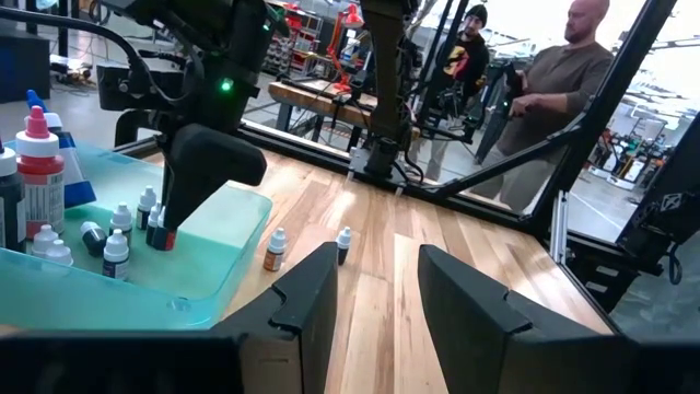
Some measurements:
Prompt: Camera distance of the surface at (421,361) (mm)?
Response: 327mm

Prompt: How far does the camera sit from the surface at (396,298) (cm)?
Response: 40.4cm

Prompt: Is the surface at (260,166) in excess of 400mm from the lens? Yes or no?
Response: no

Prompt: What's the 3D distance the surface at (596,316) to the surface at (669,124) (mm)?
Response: 3858mm

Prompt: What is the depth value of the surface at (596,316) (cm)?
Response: 50.9cm

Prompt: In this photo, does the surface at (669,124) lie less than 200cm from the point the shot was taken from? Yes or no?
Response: no

